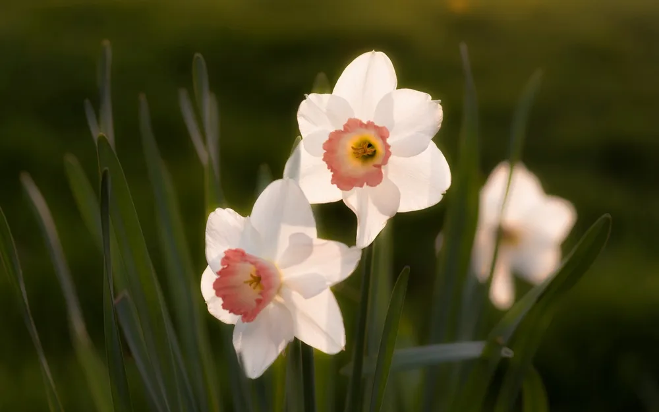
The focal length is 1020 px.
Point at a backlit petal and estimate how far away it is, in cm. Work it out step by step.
Pixel: (318, 260)
Endpoints: (280, 260), (358, 260)
Size in pixels = 358 - 280 = 78 px
Actual size ≈ 3.8 cm
Distance from the camera = focal length × actual size / size in pixels = 1020 × 3.8 / 78 = 49.7 cm
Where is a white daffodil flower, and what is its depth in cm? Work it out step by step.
Pixel: (371, 146)
Endpoints: (350, 64), (385, 223)
Size in pixels = √((385 - 350)² + (223 - 64)²) = 163 px
Actual size ≈ 8.3 cm
Distance from the camera = focal length × actual size / size in pixels = 1020 × 8.3 / 163 = 51.9 cm
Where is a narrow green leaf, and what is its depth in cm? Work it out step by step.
Pixel: (428, 356)
Endpoints: (341, 368), (509, 349)
Size in pixels = √((509 - 341)² + (368 - 349)²) = 169 px
Actual size ≈ 9.4 cm
Distance from the camera = focal length × actual size / size in pixels = 1020 × 9.4 / 169 = 56.7 cm
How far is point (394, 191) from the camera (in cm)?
51.1
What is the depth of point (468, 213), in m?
0.684
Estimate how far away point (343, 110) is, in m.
0.518
